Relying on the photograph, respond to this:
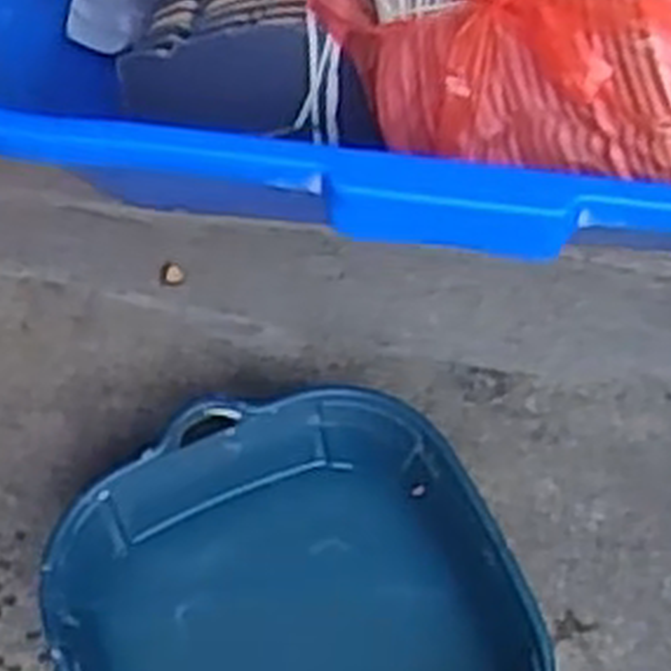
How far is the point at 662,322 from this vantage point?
27.53 inches

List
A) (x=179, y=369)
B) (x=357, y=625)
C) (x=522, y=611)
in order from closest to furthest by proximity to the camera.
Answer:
1. (x=522, y=611)
2. (x=357, y=625)
3. (x=179, y=369)

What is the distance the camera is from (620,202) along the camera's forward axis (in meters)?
0.446

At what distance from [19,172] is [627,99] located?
0.386m

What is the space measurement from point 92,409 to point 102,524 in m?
0.102

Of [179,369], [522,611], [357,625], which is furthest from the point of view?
[179,369]

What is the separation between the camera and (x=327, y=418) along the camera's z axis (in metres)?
0.608

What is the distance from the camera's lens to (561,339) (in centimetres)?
69.4

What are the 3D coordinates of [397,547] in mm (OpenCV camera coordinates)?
(28, 97, 622)

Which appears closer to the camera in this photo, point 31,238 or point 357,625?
point 357,625

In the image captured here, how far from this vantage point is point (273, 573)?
62.4 cm

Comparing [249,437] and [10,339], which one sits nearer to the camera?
[249,437]

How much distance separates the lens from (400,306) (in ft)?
2.310

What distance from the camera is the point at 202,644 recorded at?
2.014 ft

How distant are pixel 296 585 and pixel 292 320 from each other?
0.468 feet

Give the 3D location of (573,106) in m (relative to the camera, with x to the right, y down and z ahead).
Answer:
(0.084, -0.081, 0.474)

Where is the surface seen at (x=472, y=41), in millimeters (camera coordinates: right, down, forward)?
(50, -107, 485)

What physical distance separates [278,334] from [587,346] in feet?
0.521

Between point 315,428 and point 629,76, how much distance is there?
23.1 cm

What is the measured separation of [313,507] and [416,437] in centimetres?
6.6

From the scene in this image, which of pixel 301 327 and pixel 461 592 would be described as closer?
pixel 461 592

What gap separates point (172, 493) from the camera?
60.4 cm

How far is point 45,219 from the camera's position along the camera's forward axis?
28.34 inches
